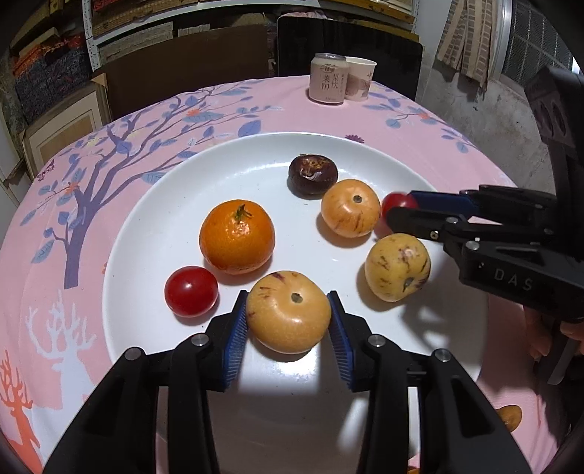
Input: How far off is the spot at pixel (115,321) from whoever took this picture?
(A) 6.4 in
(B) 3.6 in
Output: (B)
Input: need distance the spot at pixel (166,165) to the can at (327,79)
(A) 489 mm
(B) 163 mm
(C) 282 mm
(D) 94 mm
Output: (C)
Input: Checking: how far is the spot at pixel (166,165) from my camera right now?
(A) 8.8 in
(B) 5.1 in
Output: (A)
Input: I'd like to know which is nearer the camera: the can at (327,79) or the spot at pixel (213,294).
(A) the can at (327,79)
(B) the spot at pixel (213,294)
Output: (B)
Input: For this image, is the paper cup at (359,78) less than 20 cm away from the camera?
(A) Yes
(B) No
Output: (B)
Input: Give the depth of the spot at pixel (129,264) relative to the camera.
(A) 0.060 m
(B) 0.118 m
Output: (B)
